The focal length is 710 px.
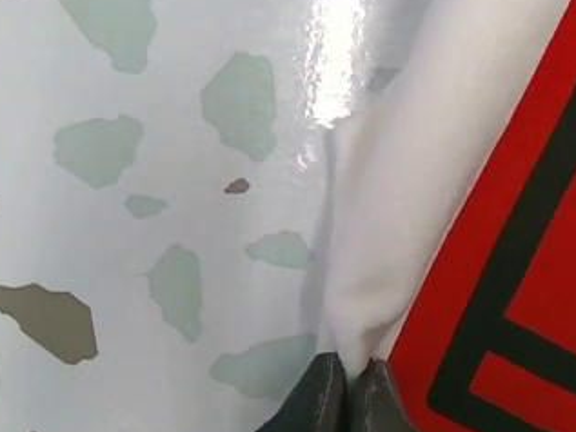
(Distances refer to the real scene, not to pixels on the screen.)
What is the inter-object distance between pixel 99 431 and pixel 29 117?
0.07 metres

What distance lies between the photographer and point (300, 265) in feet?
0.50

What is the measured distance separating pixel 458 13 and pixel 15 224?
103 millimetres

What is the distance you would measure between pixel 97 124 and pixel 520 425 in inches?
4.26

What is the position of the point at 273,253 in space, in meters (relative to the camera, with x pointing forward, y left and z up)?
(0.154, 0.003, -0.008)

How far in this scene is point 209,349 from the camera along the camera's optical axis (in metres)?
0.16

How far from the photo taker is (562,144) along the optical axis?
5.32 inches

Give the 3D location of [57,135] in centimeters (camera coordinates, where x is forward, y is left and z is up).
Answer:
(15.8, 4.8, 1.7)

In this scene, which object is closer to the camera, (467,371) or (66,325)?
(467,371)

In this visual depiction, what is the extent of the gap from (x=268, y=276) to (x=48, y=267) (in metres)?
0.05

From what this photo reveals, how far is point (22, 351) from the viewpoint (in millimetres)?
163

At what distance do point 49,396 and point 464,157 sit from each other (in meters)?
0.10

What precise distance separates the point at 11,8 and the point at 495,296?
11.5cm

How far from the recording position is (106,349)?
16.1cm

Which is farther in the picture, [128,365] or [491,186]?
[128,365]

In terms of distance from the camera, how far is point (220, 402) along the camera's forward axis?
0.16 m

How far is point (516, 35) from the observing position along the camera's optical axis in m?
0.14

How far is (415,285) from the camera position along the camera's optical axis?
142 mm

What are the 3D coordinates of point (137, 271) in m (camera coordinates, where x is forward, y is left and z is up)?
(0.158, 0.032, -0.012)

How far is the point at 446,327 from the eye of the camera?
14.1 centimetres
